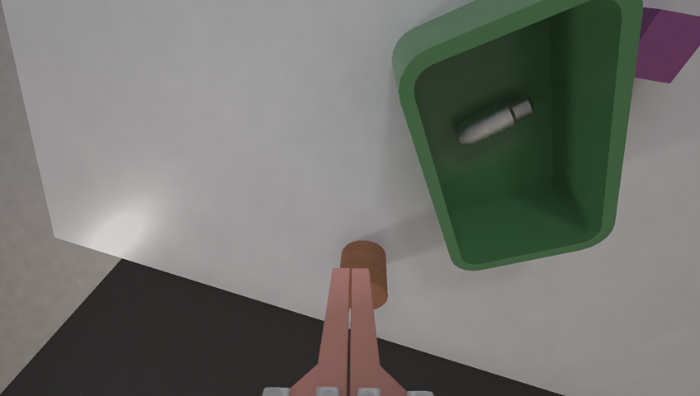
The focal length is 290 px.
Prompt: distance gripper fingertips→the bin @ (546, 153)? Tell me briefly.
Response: From the fingertips, the distance to the bin @ (546, 153) comes to 18.9 cm.

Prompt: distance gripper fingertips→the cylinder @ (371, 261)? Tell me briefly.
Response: From the fingertips, the distance to the cylinder @ (371, 261) comes to 14.6 cm.

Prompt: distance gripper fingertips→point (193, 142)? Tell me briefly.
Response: From the fingertips, the distance to point (193, 142) comes to 18.7 cm.

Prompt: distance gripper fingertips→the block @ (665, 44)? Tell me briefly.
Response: From the fingertips, the distance to the block @ (665, 44) comes to 20.2 cm.

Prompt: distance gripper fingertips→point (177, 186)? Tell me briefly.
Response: From the fingertips, the distance to point (177, 186) comes to 21.4 cm.

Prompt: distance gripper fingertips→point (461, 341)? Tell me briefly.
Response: From the fingertips, the distance to point (461, 341) comes to 34.5 cm.

